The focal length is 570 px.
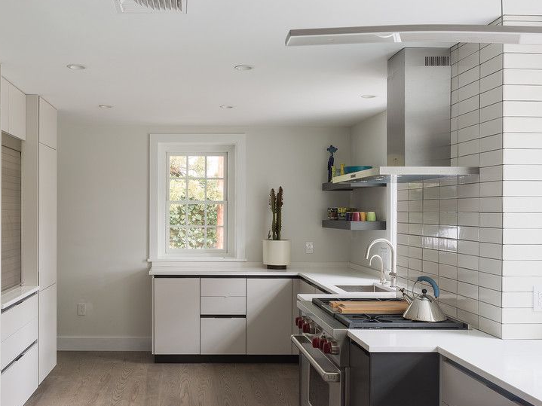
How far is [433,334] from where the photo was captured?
2.55 m

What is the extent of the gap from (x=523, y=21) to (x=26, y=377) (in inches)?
147

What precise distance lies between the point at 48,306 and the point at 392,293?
2.77m

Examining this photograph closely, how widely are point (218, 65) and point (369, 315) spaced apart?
5.51 ft

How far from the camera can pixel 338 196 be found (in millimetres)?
5743

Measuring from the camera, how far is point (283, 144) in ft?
18.8

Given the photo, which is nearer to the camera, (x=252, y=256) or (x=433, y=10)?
(x=433, y=10)

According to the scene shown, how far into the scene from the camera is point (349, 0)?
2.33m

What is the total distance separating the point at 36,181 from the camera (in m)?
4.21

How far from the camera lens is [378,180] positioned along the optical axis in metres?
3.10

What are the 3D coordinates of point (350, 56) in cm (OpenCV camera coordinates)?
(44, -81, 317)

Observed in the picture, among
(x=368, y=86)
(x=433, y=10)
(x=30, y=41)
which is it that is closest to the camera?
(x=433, y=10)

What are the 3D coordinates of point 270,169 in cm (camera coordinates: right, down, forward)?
(-1, -33, 570)

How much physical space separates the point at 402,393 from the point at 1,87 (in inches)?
118

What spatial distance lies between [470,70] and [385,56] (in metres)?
0.53

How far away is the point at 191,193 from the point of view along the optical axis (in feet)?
19.0

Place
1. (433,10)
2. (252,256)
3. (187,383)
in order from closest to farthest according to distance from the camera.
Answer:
(433,10)
(187,383)
(252,256)

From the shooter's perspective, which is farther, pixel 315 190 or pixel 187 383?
pixel 315 190

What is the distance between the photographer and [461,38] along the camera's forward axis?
1347 millimetres

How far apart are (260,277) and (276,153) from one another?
1314mm

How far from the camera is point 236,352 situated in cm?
516

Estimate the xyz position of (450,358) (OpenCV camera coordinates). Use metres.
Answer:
(0.70, 0.60, 2.21)

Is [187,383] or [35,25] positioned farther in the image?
[187,383]
